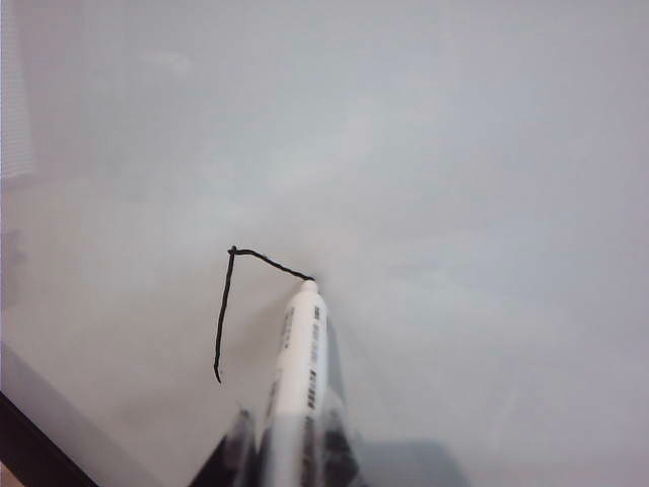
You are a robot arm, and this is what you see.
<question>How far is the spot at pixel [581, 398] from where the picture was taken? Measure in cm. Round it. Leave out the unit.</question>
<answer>14</answer>
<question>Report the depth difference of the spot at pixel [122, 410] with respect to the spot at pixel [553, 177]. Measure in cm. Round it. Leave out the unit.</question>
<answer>18</answer>
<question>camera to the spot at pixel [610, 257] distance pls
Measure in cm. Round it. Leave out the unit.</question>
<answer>13</answer>
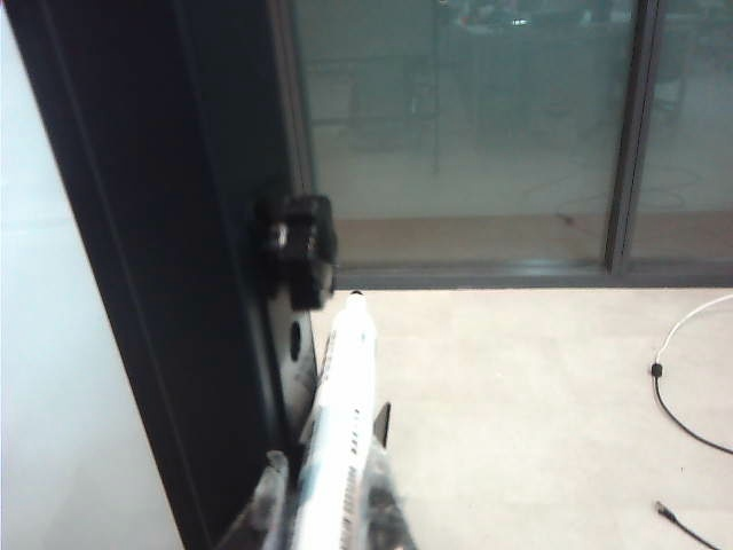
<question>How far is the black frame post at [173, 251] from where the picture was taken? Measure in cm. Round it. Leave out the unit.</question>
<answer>8</answer>
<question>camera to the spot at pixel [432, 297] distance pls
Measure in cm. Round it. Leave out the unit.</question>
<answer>185</answer>
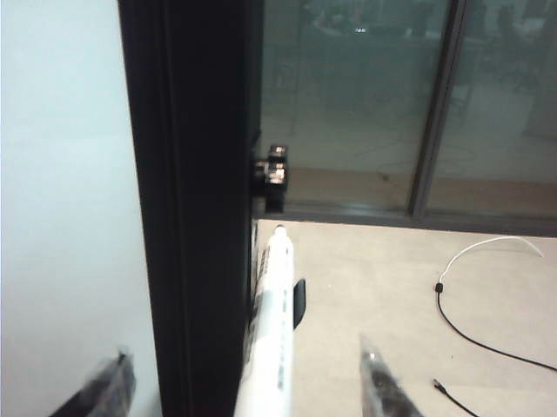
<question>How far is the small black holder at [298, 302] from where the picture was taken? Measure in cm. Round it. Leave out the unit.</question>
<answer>15</answer>
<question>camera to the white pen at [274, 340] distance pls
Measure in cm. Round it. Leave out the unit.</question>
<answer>12</answer>
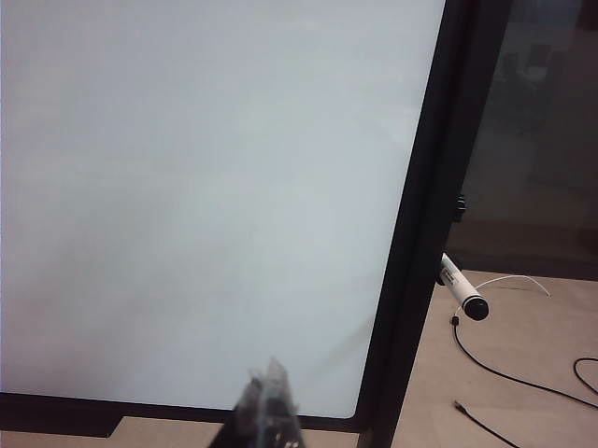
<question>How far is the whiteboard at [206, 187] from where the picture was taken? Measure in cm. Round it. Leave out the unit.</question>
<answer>31</answer>
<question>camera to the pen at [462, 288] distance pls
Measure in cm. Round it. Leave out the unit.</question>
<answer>29</answer>
